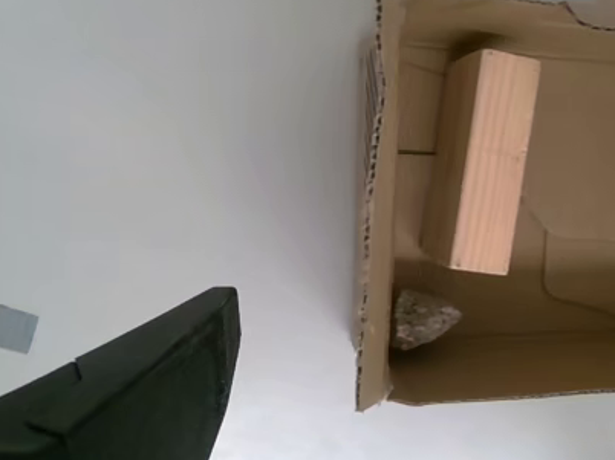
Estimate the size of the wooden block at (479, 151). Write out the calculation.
Actual span ≈ 12.4 cm
Edges: (461, 270), (496, 51)
Span in the image = √((496 − 461)² + (270 − 51)²) = 222 px
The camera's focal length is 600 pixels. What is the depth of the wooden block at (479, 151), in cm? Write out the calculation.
Distance from the camera = focal length × actual span / span in the image = 600 × 12.4 / 222 = 33.5 cm
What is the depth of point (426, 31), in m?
0.359
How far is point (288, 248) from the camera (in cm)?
38.8
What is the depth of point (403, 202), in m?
0.393
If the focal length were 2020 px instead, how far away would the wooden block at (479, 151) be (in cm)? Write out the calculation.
Distance from the camera = focal length × actual span / span in the image = 2020 × 12.4 / 222 = 112.8 cm
